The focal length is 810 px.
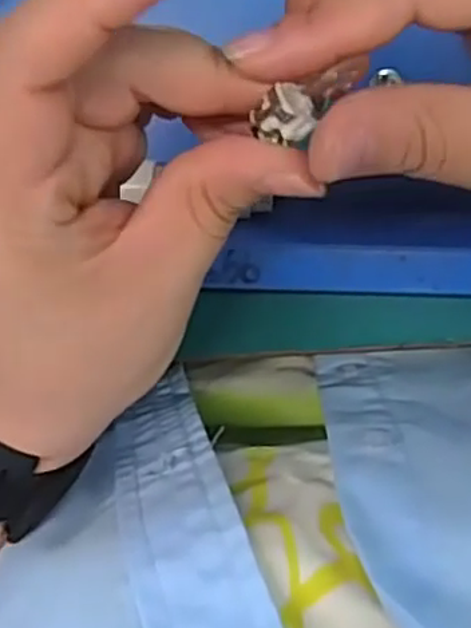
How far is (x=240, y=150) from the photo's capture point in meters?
0.179

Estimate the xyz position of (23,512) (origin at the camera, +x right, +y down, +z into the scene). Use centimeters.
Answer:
(-5.8, 5.3, 23.3)

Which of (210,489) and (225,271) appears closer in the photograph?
(210,489)

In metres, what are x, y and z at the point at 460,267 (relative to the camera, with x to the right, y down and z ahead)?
(0.080, -0.017, 0.287)

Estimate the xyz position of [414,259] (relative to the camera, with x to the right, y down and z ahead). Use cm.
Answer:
(6.4, -2.0, 29.0)

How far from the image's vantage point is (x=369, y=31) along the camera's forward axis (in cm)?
16.7

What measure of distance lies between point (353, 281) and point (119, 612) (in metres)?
0.142

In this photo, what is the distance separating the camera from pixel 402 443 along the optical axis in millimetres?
243

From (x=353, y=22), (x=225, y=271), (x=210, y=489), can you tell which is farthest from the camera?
(x=225, y=271)

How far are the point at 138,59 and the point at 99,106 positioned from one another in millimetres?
14

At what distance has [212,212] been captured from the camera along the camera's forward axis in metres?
0.187

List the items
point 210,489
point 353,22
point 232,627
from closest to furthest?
point 353,22, point 232,627, point 210,489

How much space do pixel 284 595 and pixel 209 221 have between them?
92 mm

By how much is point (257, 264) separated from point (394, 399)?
0.219 feet

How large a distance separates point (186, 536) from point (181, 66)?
4.53 inches

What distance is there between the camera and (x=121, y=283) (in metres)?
0.187

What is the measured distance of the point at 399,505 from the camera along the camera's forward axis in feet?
0.724

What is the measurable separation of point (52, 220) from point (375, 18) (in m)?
0.080

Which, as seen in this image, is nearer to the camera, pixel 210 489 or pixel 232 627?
pixel 232 627

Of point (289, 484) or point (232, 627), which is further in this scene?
point (289, 484)

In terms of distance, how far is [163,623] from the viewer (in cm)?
19.6

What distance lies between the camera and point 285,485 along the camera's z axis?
0.758 ft

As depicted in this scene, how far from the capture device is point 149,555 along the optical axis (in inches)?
8.22
